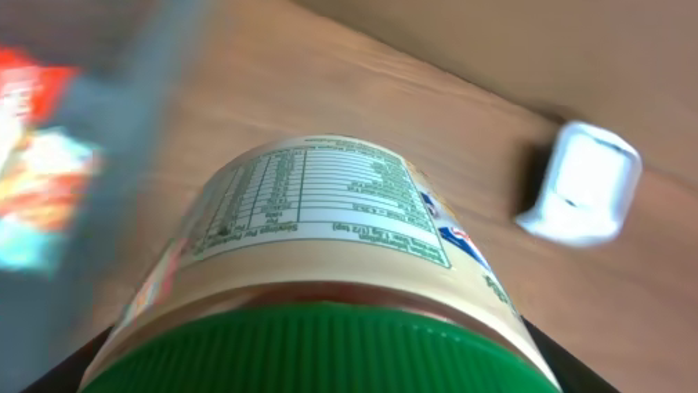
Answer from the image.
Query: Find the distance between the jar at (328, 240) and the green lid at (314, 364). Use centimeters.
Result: Roughly 2.0 cm in a straight line.
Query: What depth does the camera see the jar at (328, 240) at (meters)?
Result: Around 0.064 m.
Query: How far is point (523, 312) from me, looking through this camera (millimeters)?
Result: The camera is 563 mm from point (523, 312).
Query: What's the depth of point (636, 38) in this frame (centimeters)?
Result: 45.8 cm from the camera.
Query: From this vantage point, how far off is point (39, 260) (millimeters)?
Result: It's roughly 375 mm from the lens.
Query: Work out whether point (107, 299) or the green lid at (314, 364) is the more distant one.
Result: Point (107, 299), I'd say.
